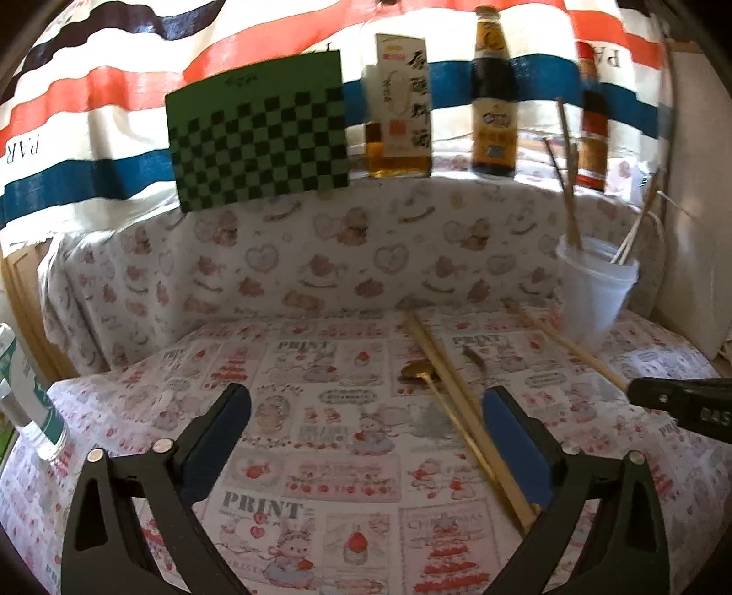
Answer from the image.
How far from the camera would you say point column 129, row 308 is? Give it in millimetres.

306 millimetres.

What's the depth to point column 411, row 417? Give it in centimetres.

19.6 centimetres.

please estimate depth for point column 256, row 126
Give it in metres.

0.196 metres.

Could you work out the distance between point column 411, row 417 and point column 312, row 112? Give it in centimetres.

25.9 centimetres.

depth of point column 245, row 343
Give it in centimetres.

28.5 centimetres.

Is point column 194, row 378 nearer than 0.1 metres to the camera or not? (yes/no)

No.

